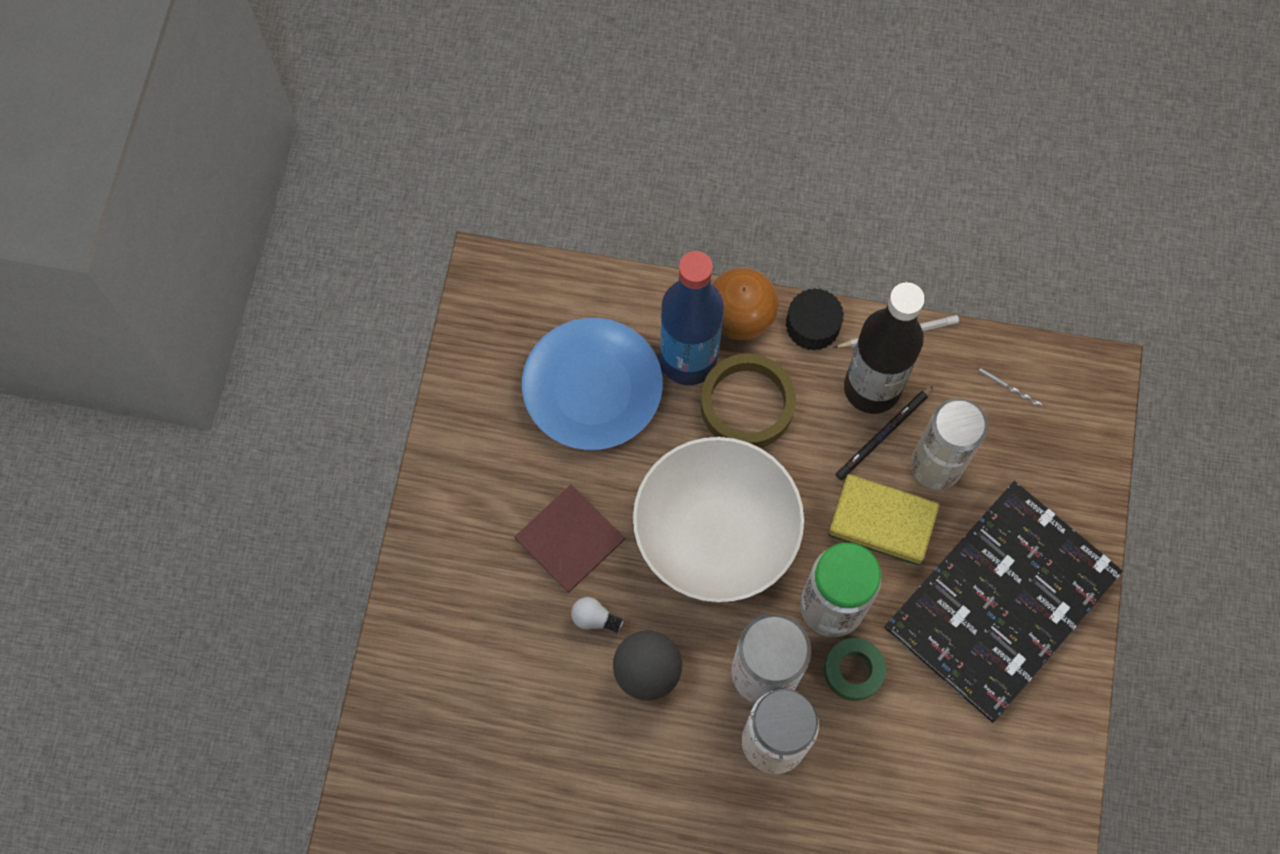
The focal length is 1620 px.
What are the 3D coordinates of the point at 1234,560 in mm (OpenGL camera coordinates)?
(916, -206, -2494)

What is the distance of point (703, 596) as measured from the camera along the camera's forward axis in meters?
1.554

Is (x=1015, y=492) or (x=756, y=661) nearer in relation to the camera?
(x=756, y=661)

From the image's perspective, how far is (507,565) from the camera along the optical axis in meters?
1.613

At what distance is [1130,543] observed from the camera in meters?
2.502

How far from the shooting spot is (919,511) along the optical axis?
5.268 ft

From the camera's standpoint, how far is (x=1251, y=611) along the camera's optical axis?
8.097ft

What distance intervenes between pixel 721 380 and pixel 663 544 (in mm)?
190

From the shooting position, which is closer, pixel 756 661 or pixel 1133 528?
pixel 756 661

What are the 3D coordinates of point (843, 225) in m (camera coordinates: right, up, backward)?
(0.337, 0.333, -2.677)

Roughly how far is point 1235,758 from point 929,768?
1055 mm

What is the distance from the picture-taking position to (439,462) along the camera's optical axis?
5.406 ft

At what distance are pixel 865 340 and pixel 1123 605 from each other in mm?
1130

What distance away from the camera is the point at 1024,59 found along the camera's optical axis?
2778 mm

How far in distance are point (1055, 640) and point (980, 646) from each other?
2.90 inches

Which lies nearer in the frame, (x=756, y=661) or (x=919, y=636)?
(x=756, y=661)

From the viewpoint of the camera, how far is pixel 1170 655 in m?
2.446
